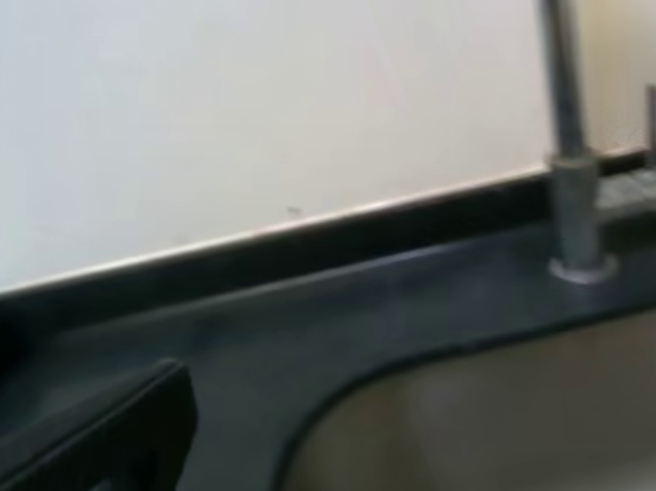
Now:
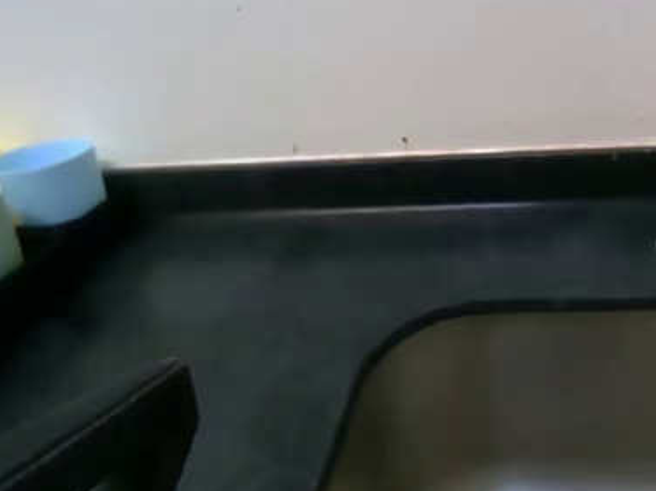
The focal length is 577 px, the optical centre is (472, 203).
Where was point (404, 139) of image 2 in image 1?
[292, 209]
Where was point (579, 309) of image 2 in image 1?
[489, 348]
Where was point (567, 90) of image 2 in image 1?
[444, 135]
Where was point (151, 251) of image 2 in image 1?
[37, 379]
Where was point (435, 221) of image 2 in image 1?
[339, 286]
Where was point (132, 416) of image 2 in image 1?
on the gripper
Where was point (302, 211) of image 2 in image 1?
[200, 301]
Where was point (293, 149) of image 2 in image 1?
[179, 241]
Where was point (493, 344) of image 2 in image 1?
[414, 400]
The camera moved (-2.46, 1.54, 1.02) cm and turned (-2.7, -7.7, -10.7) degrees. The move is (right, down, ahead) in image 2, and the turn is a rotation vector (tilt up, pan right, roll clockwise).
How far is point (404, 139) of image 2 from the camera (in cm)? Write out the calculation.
Match in image 1: (292, 209)
Lens distortion: small
With the camera's turn undone = (292, 209) rotated by (2.7, 7.7, 10.7) degrees = (378, 157)
Parallax in x = 378 − 404 = -26 px
Pixels from centre = 378 − 472 = -94 px
Depth = (focal length × move right − pixels from centre × move ahead) ÷ parallax = (577 × (-2.46) − (-94) × 1.02) ÷ (-26) = (-1419.42 − (-95.88)) ÷ (-26) = -1323.54 ÷ (-26) = 50.9 cm
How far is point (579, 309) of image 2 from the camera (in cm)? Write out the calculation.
Match in image 1: (489, 348)
Lens distortion: small
With the camera's turn undone = (489, 348) rotated by (2.7, 7.7, 10.7) degrees = (541, 329)
Parallax in x = 541 − 579 = -38 px
Pixels from centre = 541 − 472 = 69 px
Depth = (focal length × move right − pixels from centre × move ahead) ÷ parallax = (577 × (-2.46) − 69 × 1.02) ÷ (-38) = (-1419.42 − 70.38) ÷ (-38) = -1489.8 ÷ (-38) = 39.2 cm
